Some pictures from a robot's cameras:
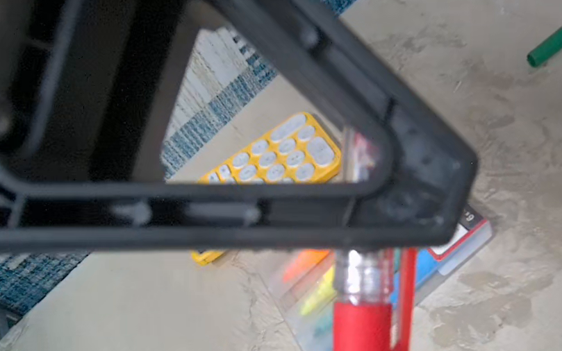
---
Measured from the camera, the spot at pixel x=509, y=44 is 37 centimetres away.
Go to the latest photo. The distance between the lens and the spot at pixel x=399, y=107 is 8 centimetres.
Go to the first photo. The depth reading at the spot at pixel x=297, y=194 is 8 centimetres.
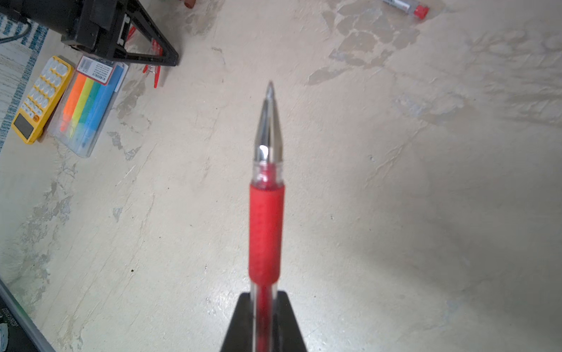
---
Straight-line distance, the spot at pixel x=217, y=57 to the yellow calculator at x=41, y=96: 35 centimetres.
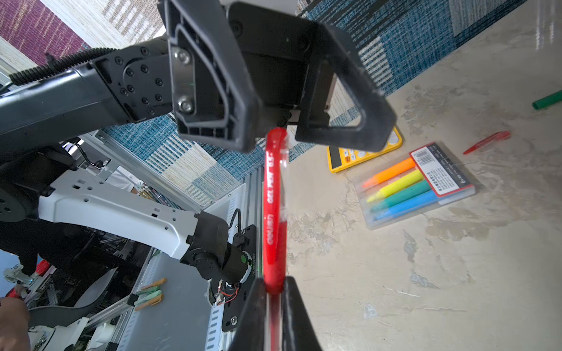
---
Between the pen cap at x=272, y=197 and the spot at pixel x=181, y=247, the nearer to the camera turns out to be the pen cap at x=272, y=197.
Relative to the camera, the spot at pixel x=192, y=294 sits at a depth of 50 centimetres.
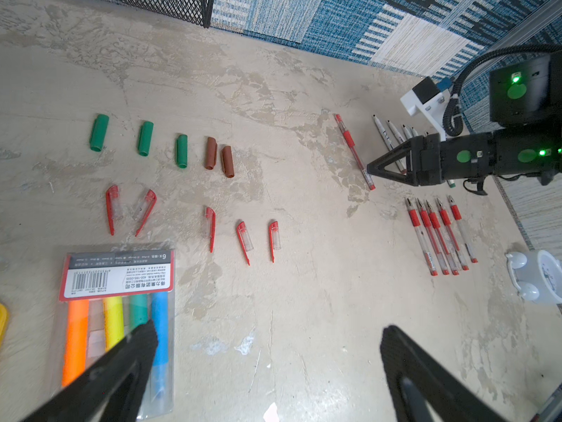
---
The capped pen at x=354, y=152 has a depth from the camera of 44 centimetres.
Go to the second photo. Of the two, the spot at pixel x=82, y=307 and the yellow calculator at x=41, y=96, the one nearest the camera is the spot at pixel x=82, y=307.
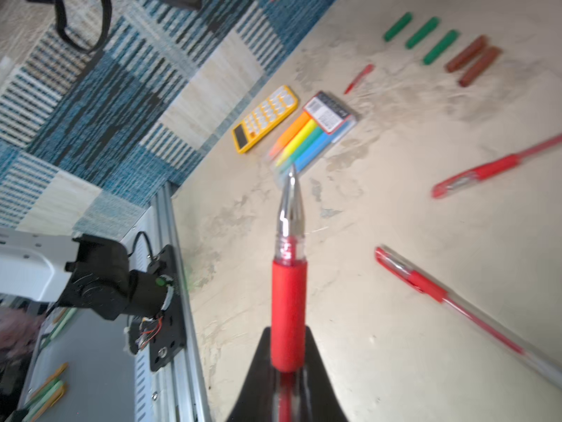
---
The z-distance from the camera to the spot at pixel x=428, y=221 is 22 centimetres.
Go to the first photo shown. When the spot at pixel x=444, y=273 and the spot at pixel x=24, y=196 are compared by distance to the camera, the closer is the spot at pixel x=24, y=196.
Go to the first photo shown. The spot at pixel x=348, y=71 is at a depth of 8 centimetres.
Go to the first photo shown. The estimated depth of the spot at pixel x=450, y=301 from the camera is 27 centimetres.
